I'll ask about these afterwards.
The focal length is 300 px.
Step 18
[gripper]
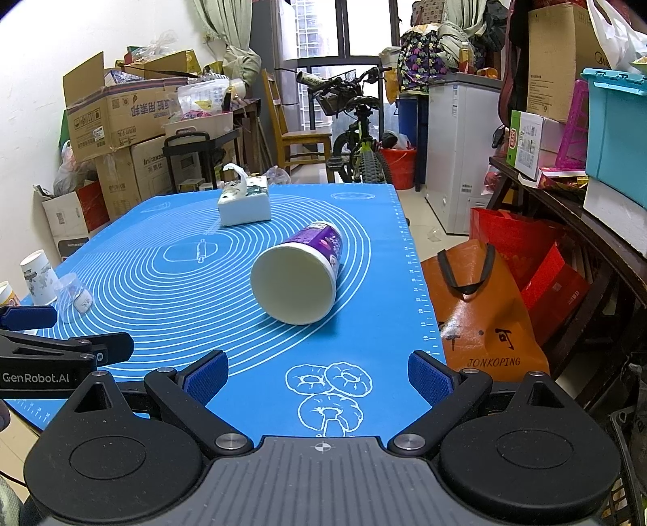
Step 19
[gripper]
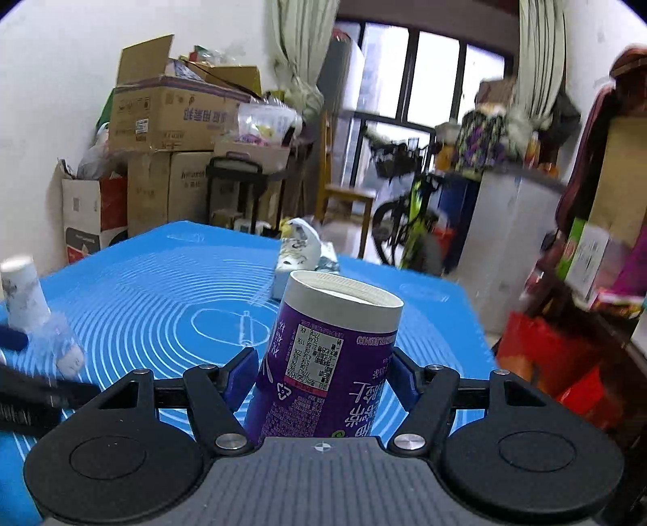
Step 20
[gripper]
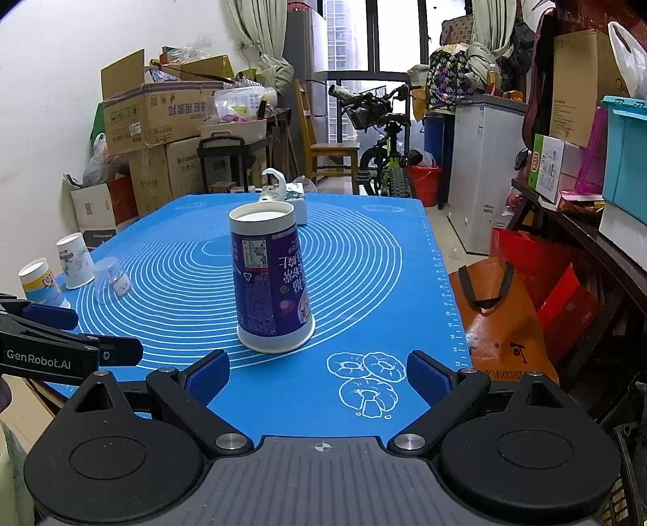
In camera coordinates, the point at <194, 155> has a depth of 100.8 centimeters.
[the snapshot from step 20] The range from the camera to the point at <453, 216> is 171.8 centimeters.
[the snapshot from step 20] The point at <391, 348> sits 27.7 centimeters from the camera.
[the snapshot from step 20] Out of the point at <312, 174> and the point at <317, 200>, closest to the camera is the point at <317, 200>.
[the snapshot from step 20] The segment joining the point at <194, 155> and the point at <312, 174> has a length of 113.0 centimeters.
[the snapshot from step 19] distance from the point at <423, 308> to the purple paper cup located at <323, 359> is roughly 39.2 centimeters
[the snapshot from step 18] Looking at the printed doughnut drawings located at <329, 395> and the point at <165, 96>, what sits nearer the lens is the printed doughnut drawings located at <329, 395>.
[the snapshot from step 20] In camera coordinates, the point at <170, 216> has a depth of 65.7 centimeters.
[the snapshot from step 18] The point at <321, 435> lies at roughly 19.4 centimeters from the camera.
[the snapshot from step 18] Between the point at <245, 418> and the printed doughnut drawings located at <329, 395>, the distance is 6.7 centimeters.
